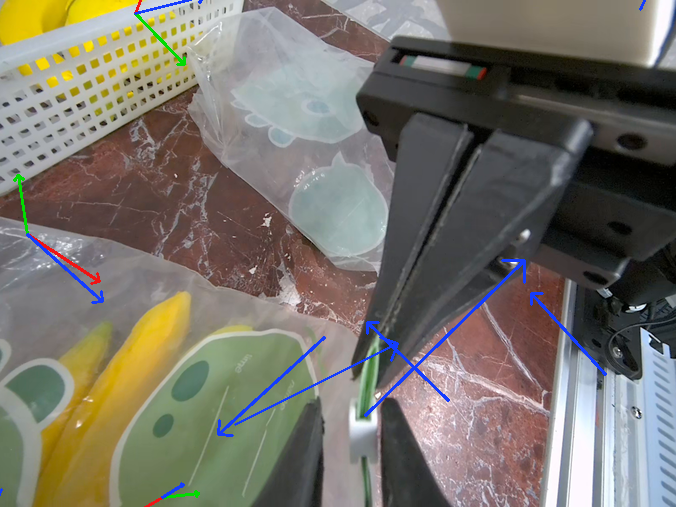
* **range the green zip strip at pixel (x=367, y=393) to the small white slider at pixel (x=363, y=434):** 10 mm
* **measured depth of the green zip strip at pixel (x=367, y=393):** 84 mm
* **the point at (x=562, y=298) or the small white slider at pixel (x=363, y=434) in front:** the small white slider at pixel (x=363, y=434)
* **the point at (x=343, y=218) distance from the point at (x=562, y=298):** 262 mm
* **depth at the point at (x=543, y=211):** 73 mm
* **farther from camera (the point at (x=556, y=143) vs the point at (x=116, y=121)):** the point at (x=116, y=121)
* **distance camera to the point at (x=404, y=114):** 94 mm
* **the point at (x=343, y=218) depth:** 292 mm
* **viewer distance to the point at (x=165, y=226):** 259 mm
